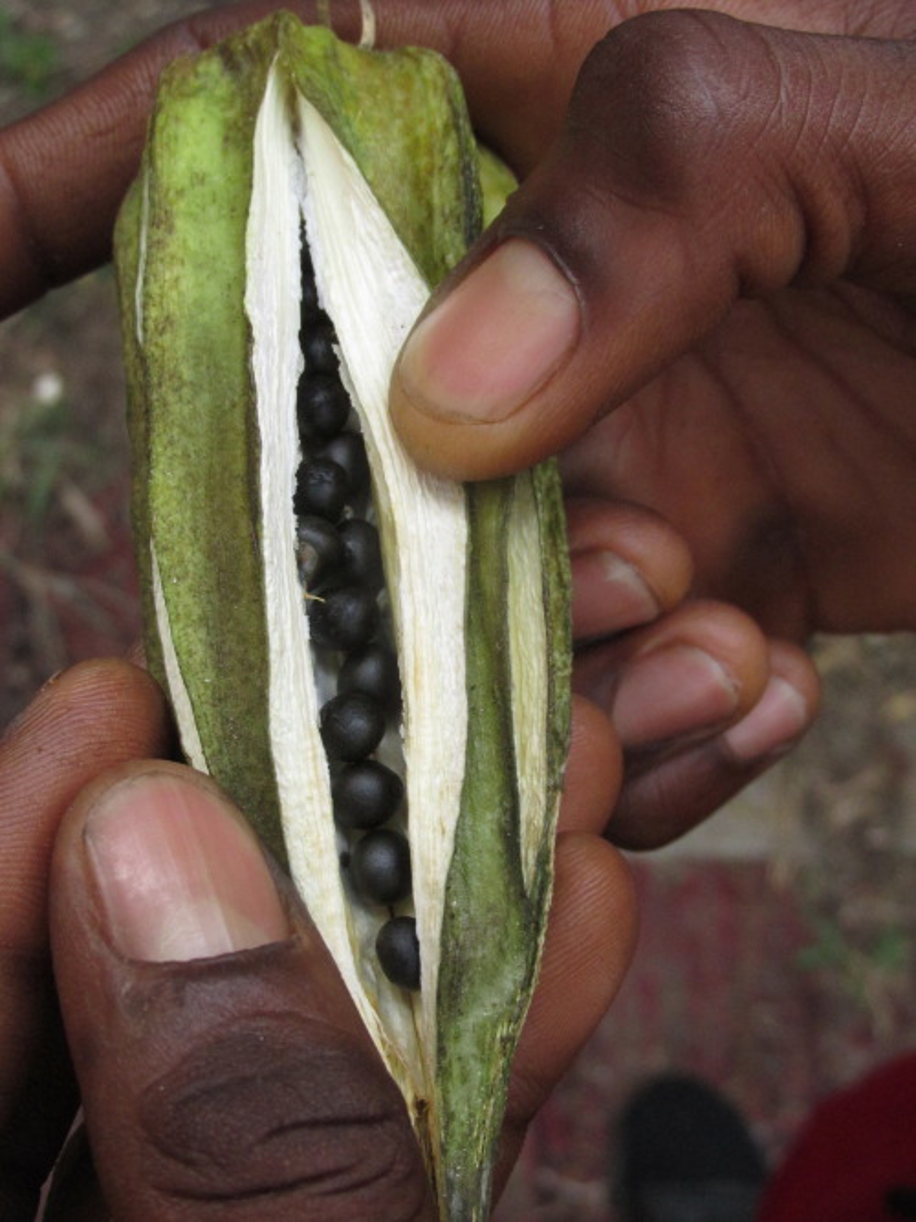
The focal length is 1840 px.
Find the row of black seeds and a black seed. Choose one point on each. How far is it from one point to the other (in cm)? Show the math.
Row of black seeds: at (348, 632), depth: about 16.1 cm
Black seed: at (400, 951), depth: about 15.3 cm
Difference in the image plane: about 2.7 cm
Depth difference = 16.1 - 15.3 = 0.8 cm
Straight-line distance = sqrt(difference in the image plane^2 + depth difference^2) = sqrt(2.7^2 + 0.8^2) = 2.8 cm
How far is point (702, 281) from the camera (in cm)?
16.4
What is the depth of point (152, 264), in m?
0.162
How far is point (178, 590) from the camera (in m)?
0.157
